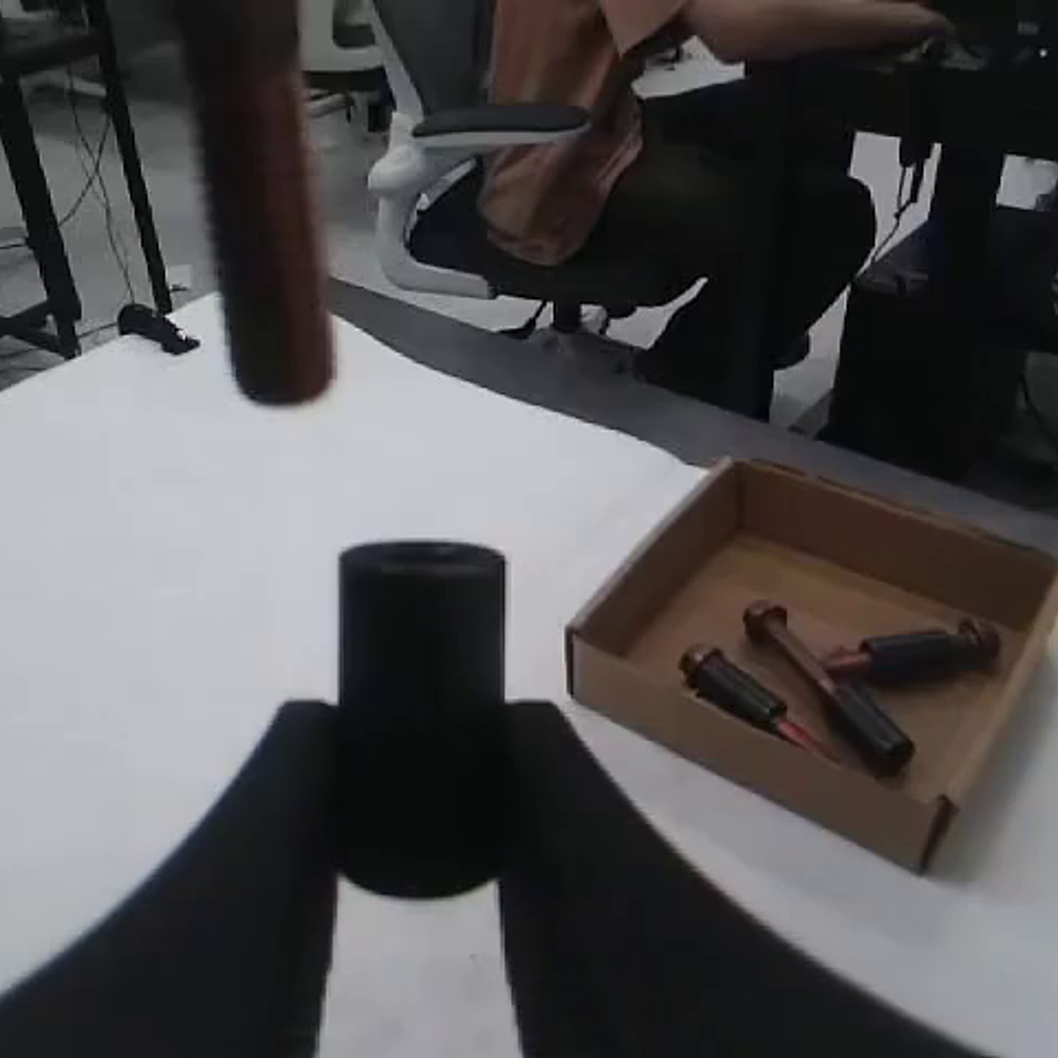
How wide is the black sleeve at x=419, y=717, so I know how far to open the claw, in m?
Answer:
Close to 0.018 m.
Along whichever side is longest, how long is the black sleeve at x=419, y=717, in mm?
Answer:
37 mm end to end.
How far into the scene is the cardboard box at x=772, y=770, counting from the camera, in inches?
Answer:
16.1 in.
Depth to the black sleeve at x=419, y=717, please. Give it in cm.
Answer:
It's about 11.0 cm away.
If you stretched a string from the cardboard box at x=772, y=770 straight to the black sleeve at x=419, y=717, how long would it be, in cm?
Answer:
33.6 cm
